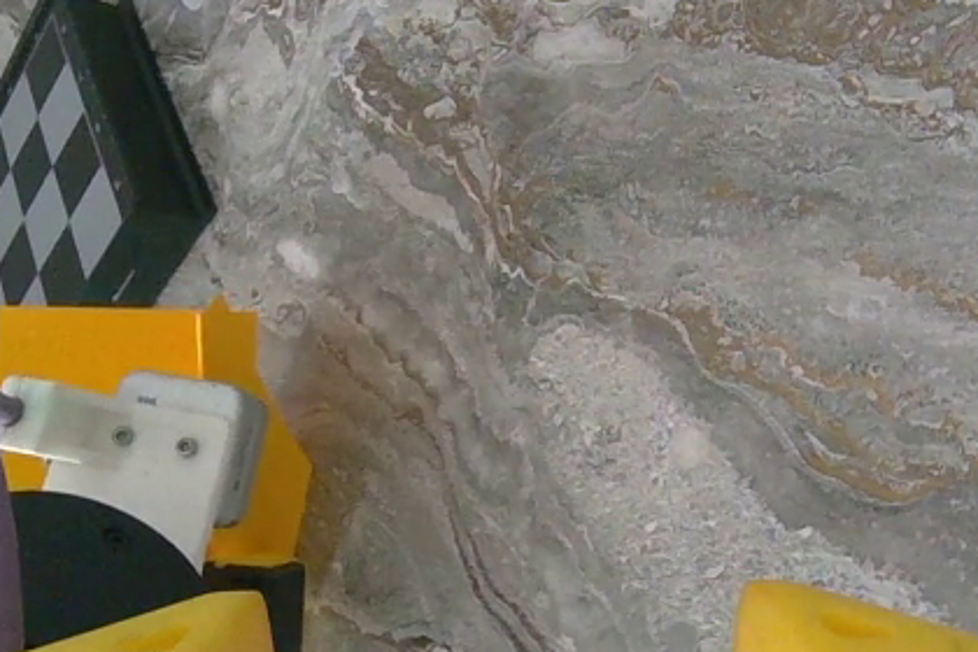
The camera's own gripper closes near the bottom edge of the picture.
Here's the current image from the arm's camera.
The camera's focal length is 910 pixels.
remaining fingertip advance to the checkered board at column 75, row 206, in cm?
35.4

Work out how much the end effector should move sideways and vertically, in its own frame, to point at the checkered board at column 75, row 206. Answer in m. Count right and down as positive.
[-0.207, 0.083]

